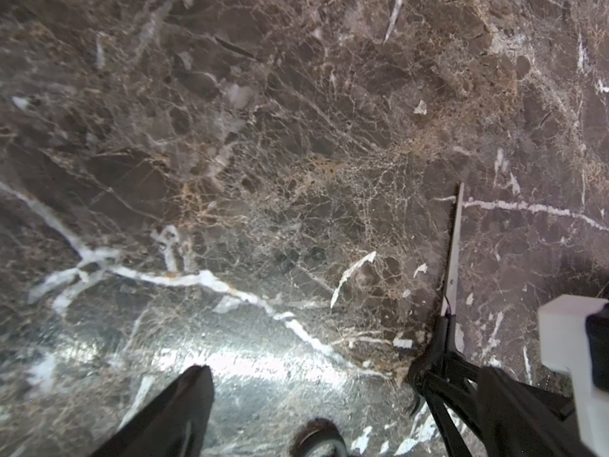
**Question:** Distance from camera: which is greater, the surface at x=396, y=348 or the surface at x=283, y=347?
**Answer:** The surface at x=396, y=348

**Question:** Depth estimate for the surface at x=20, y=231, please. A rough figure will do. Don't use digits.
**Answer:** Thirteen centimetres

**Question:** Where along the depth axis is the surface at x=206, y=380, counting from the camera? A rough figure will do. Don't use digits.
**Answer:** Ten centimetres

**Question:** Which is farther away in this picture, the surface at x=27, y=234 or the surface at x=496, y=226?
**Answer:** The surface at x=496, y=226

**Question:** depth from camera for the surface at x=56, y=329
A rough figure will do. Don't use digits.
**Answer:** Fourteen centimetres

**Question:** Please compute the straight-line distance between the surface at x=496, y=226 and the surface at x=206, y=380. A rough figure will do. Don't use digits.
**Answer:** Twenty-three centimetres

